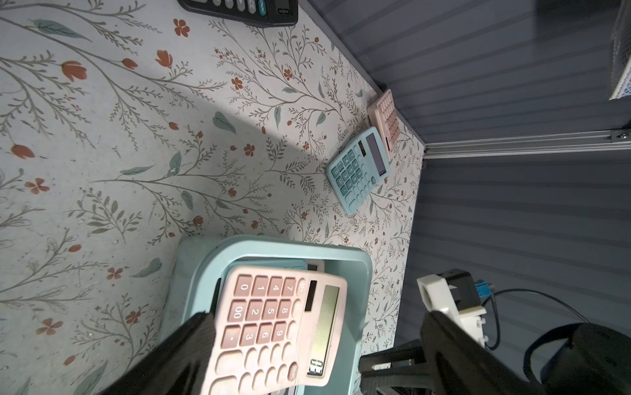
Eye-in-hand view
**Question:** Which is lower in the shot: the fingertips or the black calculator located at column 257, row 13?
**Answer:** The fingertips

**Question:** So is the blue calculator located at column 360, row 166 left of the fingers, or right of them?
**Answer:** right

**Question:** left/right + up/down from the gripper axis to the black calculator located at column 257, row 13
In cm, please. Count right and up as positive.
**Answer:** -7.2, 15.6

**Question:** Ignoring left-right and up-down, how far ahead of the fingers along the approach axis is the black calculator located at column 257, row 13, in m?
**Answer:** 0.286

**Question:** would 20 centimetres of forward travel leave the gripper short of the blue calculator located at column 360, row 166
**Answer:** Yep

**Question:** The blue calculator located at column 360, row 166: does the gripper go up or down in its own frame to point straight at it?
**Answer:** down

